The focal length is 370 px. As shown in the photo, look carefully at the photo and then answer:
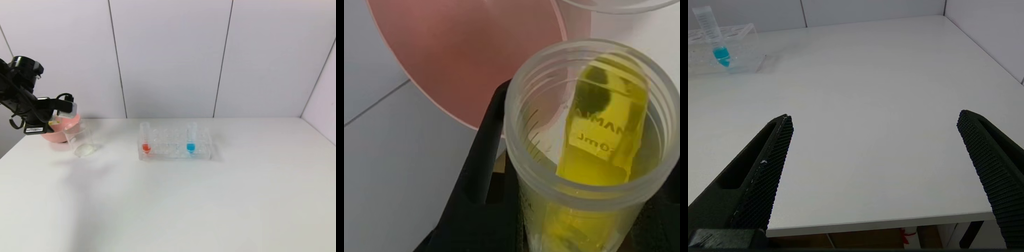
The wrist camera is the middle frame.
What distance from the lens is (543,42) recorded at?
0.839ft

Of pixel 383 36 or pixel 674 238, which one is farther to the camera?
pixel 383 36

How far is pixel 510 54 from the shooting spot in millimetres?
269

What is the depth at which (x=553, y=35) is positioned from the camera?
0.25 m

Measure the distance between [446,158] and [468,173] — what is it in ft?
1.74

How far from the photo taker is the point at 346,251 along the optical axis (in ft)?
1.61

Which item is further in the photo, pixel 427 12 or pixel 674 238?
pixel 427 12

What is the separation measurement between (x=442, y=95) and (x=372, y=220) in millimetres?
314

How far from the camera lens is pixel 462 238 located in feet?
0.24

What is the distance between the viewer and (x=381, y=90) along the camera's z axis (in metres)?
0.40

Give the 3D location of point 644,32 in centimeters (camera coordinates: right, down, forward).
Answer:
(8.3, -5.8, 22.0)

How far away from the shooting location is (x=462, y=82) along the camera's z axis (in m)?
0.27

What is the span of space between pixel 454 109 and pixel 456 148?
369mm

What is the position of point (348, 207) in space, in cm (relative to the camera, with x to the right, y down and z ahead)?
(-19.1, 9.5, 45.0)

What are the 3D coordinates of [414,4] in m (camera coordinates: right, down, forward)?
(-0.067, -0.084, 0.254)

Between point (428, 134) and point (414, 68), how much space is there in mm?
268

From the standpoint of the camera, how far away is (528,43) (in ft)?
0.86

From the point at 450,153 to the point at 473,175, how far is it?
53.8cm

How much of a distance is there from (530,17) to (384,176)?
31.9cm

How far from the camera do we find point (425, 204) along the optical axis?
2.050ft
